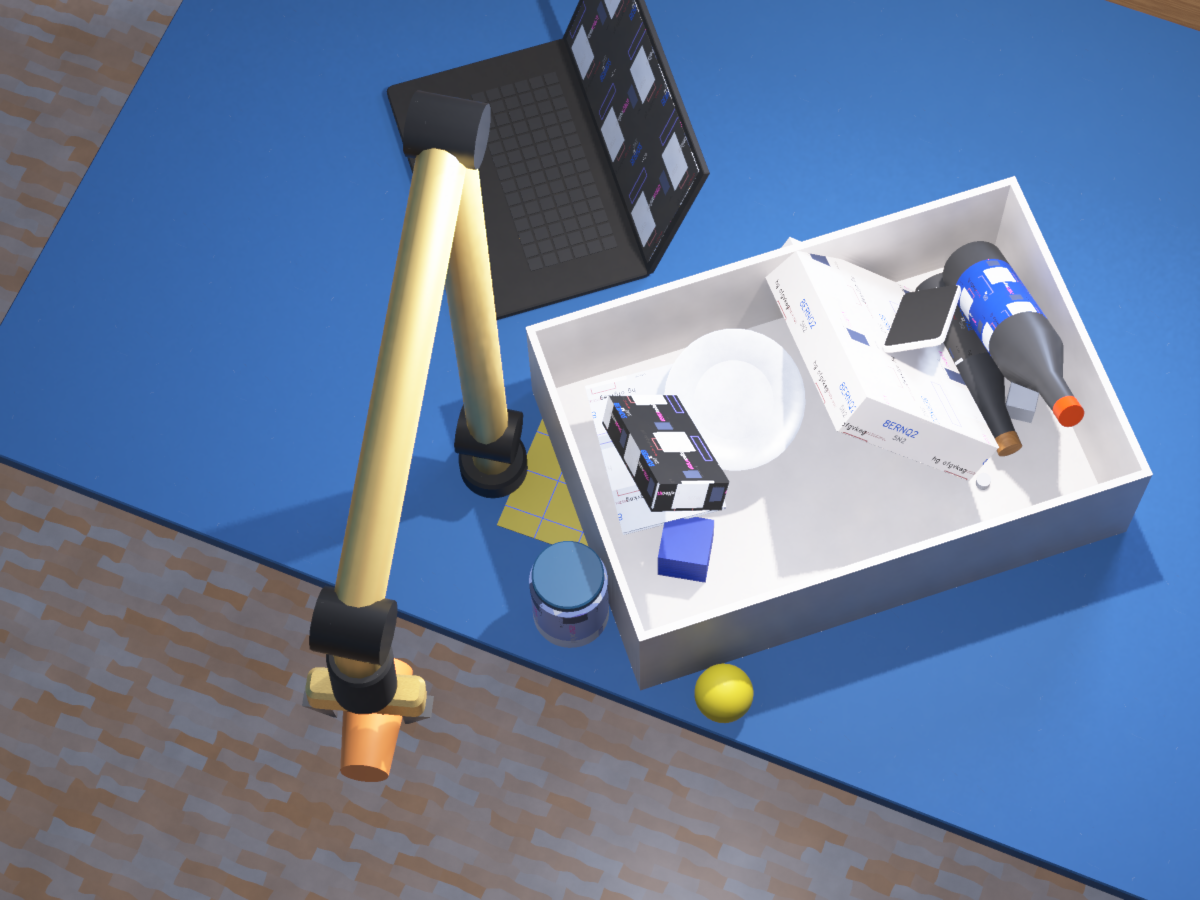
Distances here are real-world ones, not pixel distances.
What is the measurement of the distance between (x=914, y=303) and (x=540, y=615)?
1.849 feet

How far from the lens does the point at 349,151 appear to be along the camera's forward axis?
10.480 ft

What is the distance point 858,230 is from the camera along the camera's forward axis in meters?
2.943

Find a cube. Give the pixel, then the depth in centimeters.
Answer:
(1021, 403), 299.7 centimeters

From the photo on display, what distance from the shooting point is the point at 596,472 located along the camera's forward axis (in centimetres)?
300.9

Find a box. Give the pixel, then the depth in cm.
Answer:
(872, 379), 278.6 cm

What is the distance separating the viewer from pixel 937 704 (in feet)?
9.480

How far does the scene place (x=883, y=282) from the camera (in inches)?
118.73

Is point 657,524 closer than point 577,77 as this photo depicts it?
Yes

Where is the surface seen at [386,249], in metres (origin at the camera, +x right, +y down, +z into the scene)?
(-0.263, -0.247, 3.137)

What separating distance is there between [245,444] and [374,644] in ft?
2.593

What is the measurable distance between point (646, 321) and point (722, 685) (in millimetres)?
443

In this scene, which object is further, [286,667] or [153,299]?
[286,667]

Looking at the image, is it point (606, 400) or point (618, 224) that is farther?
point (618, 224)

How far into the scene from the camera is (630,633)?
2813 millimetres

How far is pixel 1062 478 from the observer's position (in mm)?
2995

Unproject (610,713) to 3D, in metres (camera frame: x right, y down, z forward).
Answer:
(0.015, 0.370, 3.570)

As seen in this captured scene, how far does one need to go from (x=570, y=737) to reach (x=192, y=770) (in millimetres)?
529

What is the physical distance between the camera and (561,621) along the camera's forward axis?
2.839 meters
